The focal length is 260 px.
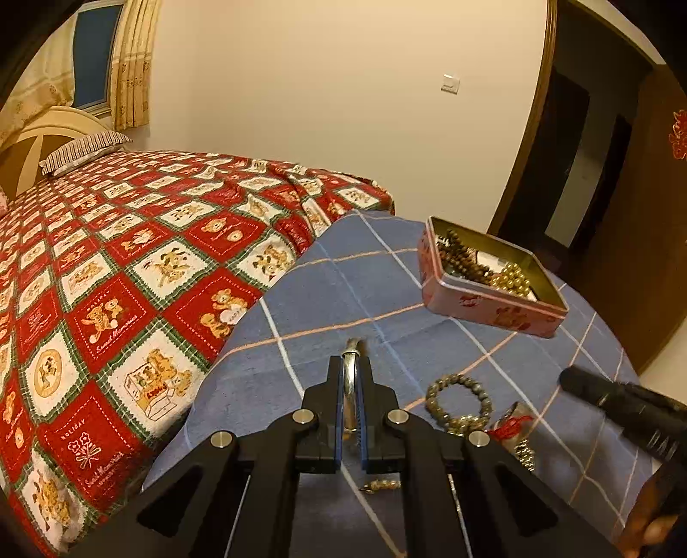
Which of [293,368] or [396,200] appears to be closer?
[293,368]

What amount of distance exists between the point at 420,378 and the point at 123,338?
26.3cm

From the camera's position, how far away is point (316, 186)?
18.86 inches

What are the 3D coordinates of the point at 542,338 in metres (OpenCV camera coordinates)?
(0.253, 0.055, 0.268)

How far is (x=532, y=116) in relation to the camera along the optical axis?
2.758 feet

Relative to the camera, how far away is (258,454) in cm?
6.2

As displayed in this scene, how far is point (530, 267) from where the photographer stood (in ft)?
1.15

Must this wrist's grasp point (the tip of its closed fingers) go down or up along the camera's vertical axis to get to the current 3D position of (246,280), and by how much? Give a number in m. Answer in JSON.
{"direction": "up", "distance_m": 0.051}

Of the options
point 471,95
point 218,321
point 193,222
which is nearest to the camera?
point 218,321

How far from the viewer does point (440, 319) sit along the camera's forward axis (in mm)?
265

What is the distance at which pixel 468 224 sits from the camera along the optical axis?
134.7cm

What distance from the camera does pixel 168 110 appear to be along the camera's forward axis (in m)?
1.31

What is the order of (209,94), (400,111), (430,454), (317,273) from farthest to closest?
1. (209,94)
2. (400,111)
3. (317,273)
4. (430,454)

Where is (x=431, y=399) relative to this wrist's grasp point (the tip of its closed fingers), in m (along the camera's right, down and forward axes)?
(0.066, 0.045, 0.054)

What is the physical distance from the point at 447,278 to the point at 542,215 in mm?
3105

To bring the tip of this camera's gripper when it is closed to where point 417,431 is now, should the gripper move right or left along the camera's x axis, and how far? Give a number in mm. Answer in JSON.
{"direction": "right", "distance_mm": 23}

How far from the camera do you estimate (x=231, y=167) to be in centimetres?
57.5

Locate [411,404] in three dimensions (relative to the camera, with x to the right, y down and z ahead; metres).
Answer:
(0.050, 0.083, 0.185)

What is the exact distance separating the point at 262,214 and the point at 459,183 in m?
1.24

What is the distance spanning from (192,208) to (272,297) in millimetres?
250

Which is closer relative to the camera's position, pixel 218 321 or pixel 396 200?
pixel 218 321

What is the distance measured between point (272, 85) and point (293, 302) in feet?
5.51

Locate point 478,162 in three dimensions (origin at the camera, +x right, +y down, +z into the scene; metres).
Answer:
(0.689, -0.695, 1.125)

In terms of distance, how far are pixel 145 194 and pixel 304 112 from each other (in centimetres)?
122.5

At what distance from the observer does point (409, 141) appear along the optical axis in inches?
47.28

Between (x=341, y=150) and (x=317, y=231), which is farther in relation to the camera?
(x=341, y=150)

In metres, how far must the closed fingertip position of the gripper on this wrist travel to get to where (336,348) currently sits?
0.08
